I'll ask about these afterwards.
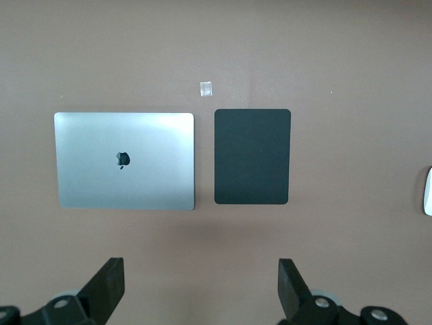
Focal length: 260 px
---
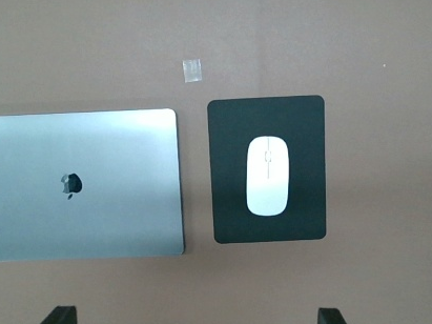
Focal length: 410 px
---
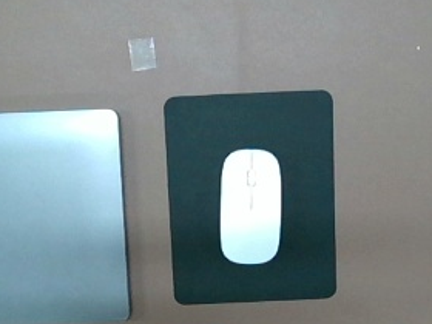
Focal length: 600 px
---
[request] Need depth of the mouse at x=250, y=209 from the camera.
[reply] Approximately 23.2 in
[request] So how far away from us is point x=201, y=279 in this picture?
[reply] Approximately 23.5 in
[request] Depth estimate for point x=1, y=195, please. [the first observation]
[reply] Approximately 23.5 in
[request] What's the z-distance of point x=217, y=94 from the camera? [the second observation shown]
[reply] Approximately 22.4 in
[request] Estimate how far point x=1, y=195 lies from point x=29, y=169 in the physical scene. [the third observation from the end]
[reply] Approximately 3.7 in
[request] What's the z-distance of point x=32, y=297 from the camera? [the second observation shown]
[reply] Approximately 24.3 in
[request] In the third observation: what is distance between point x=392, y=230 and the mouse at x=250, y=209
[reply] Approximately 5.6 in
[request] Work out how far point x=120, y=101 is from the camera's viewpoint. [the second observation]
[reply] Approximately 22.6 in
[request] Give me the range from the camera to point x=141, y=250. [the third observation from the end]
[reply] Approximately 23.7 in
